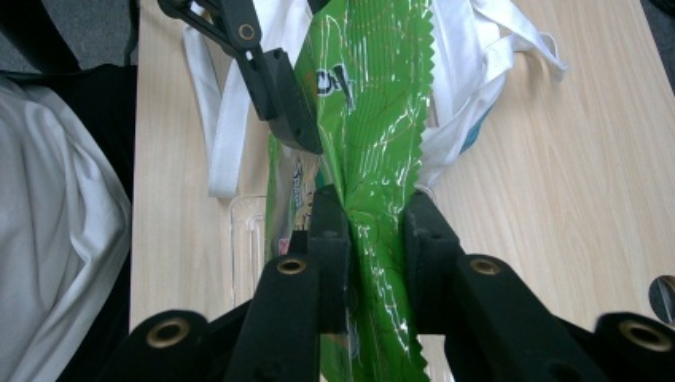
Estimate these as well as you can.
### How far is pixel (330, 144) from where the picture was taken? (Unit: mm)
Approximately 88 millimeters.

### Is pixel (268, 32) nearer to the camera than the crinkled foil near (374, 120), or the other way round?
The crinkled foil near (374, 120).

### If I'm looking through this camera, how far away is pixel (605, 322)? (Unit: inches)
Approximately 2.2 inches.

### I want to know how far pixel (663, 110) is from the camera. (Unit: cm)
Approximately 39.4 centimeters.

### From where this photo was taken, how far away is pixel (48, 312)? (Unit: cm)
Approximately 31.2 centimeters.

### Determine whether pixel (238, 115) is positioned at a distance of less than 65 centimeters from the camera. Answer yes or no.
Yes.

